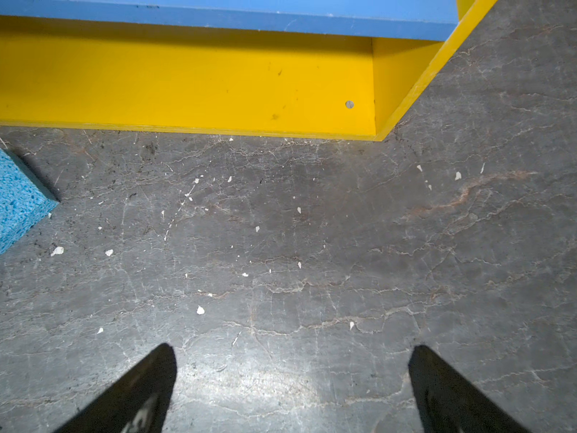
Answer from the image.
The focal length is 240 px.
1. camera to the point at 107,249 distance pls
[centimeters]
~26.0 centimeters
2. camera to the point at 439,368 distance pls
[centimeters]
~7.7 centimeters
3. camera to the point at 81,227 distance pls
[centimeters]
~26.3 centimeters
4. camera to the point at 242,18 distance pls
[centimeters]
~14.9 centimeters
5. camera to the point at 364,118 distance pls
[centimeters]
~28.1 centimeters
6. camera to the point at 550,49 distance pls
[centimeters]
~31.5 centimeters
